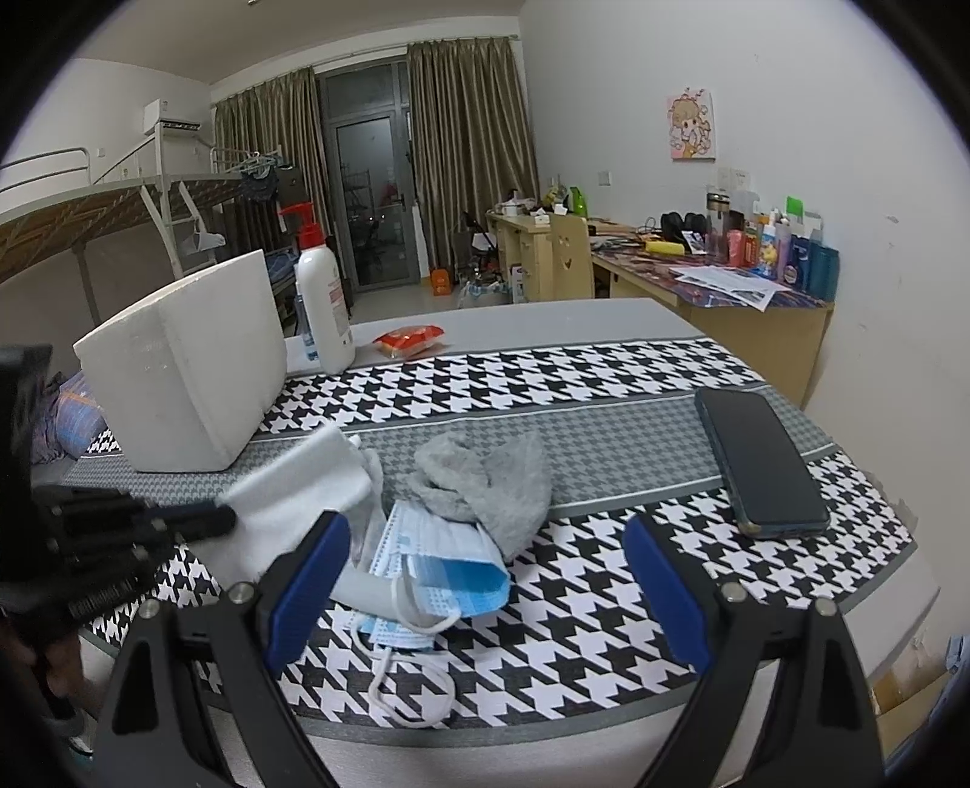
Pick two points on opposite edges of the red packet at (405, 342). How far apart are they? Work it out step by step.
True size ~ 7.8 cm
Edge pixels: (380, 349), (443, 332)
Apparent size = sqrt((443 - 380)**2 + (349 - 332)**2) = 65 px
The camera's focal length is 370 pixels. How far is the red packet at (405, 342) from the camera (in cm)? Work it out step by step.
Depth = focal length * true size / apparent size = 370 * 7.8 / 65 = 44.4 cm
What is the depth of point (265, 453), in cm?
28.5
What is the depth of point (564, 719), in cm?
11.4
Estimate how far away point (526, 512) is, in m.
0.179
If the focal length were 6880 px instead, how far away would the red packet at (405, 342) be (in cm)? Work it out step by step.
Depth = focal length * true size / apparent size = 6880 * 7.8 / 65 = 825.6 cm
